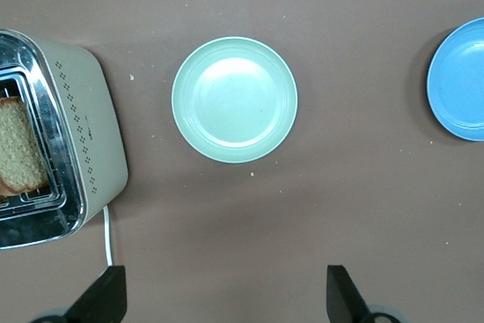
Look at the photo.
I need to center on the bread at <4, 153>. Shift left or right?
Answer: left
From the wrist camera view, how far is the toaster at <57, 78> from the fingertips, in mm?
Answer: 344
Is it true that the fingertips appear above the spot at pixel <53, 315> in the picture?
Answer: yes
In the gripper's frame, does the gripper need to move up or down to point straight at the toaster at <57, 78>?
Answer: up
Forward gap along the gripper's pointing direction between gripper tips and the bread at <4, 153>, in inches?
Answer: 7.9
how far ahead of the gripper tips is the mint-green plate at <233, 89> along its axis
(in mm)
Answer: 401
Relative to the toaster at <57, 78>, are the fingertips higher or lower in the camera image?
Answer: lower
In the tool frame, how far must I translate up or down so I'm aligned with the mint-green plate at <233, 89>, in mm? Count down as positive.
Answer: -116
